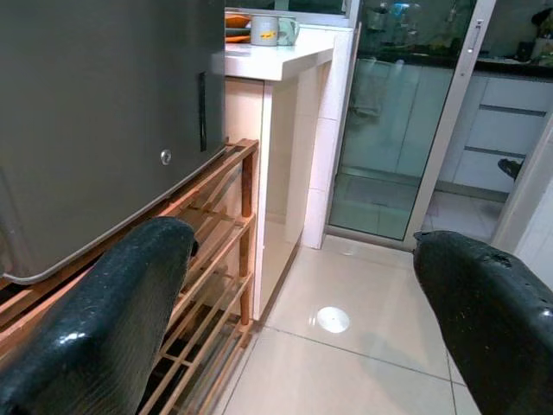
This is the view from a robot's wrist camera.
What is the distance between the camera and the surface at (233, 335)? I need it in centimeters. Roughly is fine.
93cm.
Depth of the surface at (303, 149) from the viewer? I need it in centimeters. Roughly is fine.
106cm.
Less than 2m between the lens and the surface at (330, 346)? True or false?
True.
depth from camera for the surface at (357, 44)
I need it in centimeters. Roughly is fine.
116cm.
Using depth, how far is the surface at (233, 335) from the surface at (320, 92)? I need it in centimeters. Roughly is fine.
78cm.
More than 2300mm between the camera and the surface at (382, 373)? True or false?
False.
